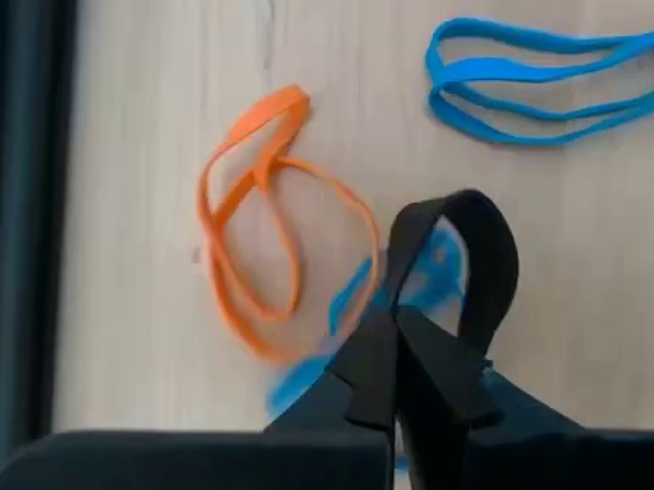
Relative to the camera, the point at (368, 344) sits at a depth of 0.084 m.
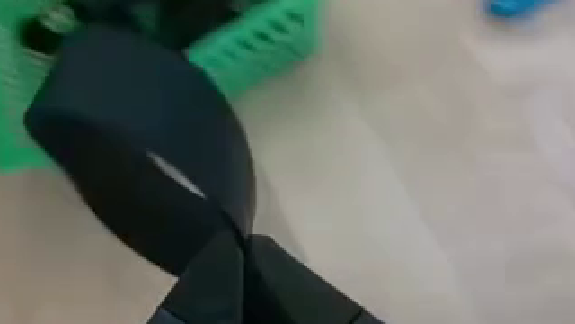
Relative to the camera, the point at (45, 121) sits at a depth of 0.110 m.
